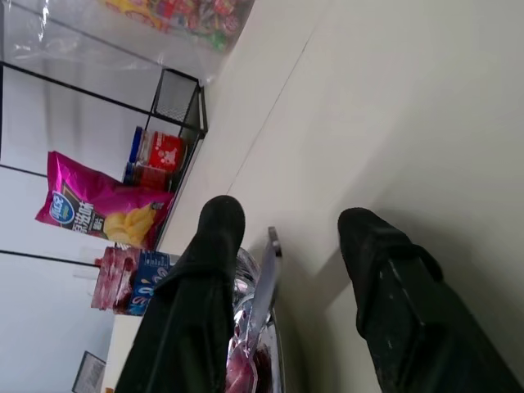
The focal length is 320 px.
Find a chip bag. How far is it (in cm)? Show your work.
Position in the image: (86, 202)
Endpoints: (48, 186), (159, 226)
Size in the image = √((159 - 48)² + (226 - 186)²) = 118 px
True size ≈ 17.8 cm
Depth = focal length · true size / size in the image = 320 · 17.8 / 118 = 48.3 cm
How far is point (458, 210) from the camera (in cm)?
8.5
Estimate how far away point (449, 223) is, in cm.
8.7
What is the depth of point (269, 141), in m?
0.22
